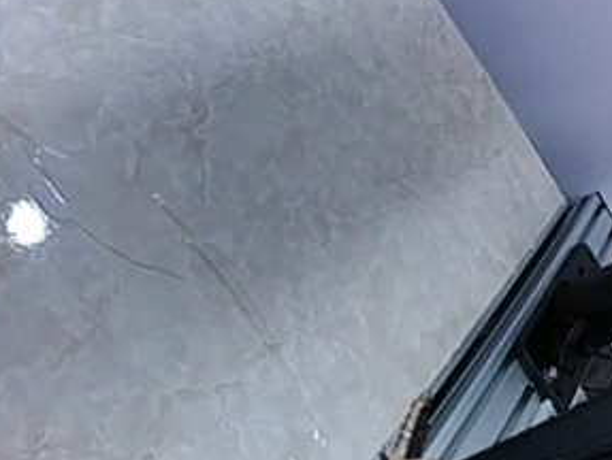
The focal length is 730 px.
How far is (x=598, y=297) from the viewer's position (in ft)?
1.837

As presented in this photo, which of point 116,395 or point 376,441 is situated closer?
point 116,395

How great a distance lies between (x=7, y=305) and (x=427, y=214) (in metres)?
0.323

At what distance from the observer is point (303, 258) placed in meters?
0.438

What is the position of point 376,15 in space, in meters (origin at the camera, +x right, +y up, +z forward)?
(0.057, 0.180, 0.609)

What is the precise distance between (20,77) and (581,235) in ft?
1.736

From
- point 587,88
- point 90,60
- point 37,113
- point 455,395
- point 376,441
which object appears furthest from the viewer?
point 587,88

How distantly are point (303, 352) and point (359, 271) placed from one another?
3.07 inches

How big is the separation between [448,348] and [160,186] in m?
0.225

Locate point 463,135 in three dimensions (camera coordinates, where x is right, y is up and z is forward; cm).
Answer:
(13.3, 8.1, 62.3)

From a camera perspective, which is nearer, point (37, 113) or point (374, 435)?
point (37, 113)

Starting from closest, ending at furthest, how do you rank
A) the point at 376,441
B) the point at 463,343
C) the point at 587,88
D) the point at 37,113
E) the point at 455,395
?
the point at 37,113
the point at 376,441
the point at 455,395
the point at 463,343
the point at 587,88

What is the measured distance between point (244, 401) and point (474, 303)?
0.228 metres

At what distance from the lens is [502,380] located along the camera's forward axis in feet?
1.685

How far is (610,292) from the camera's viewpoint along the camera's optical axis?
55.2cm

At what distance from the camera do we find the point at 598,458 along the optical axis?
90 mm

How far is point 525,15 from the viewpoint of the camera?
0.725m

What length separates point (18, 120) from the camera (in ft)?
1.131

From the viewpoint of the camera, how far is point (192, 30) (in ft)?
1.484

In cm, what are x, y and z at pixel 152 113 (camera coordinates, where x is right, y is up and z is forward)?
(-8.5, 6.4, 40.6)

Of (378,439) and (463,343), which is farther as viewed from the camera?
(463,343)

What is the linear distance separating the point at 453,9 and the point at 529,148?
18.1cm

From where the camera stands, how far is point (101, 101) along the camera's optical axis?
0.384 metres
